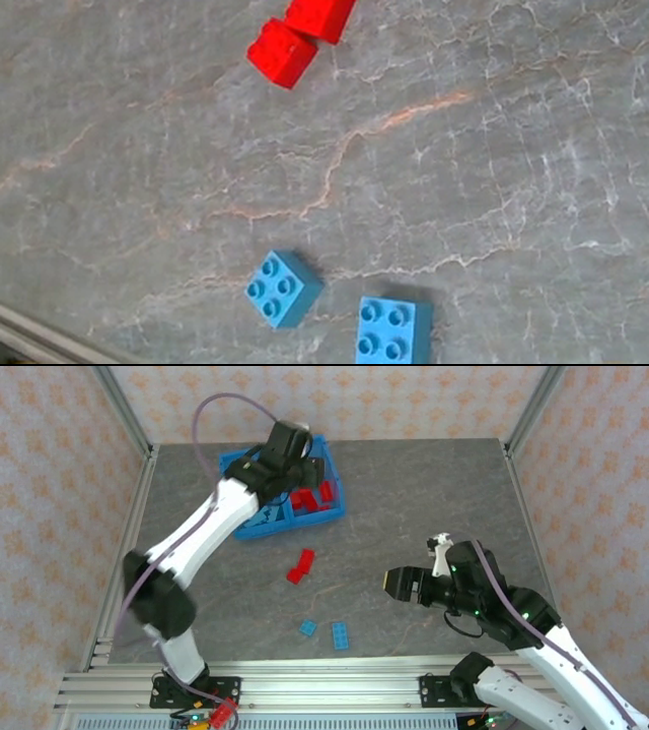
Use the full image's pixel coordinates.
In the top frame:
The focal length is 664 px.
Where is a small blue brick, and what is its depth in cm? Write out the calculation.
Position in the image: (282, 287)
Edges: (261, 312), (308, 264)
Apparent size = sqrt((308 - 261)**2 + (312 - 264)**2) = 67 px
Physical size ~ 3.8 cm
Distance = focal length * physical size / apparent size = 664 * 3.8 / 67 = 37.7 cm
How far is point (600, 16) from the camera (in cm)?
31.3
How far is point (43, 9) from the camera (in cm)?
62.6
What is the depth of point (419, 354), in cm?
32.2
